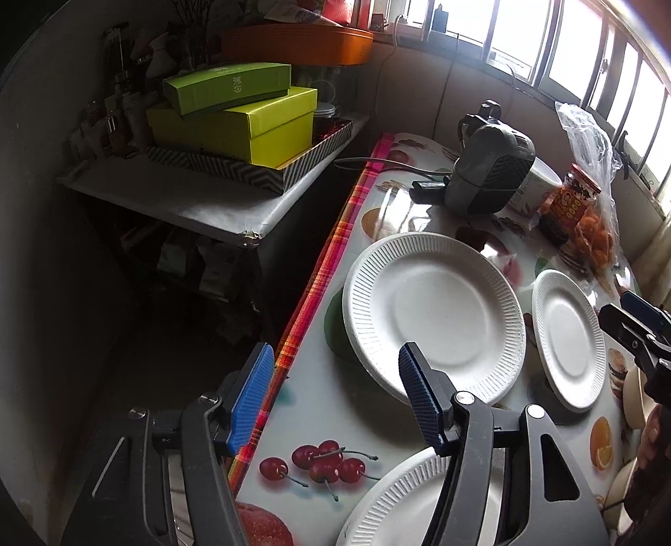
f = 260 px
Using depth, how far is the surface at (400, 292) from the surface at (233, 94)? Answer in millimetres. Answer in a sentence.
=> From the surface at (400, 292) to the surface at (233, 94) it is 292 millimetres.
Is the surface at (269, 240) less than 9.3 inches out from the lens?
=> No.
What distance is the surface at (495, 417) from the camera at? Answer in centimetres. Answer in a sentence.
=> The surface at (495, 417) has a depth from the camera of 6.6 centimetres.
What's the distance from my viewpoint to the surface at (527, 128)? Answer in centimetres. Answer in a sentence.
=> In camera coordinates, the surface at (527, 128) has a depth of 39.7 centimetres.
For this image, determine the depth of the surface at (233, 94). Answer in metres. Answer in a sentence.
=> The camera is separated from the surface at (233, 94) by 0.229 metres.
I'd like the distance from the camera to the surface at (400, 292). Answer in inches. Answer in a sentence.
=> The distance between the lens and the surface at (400, 292) is 8.9 inches.
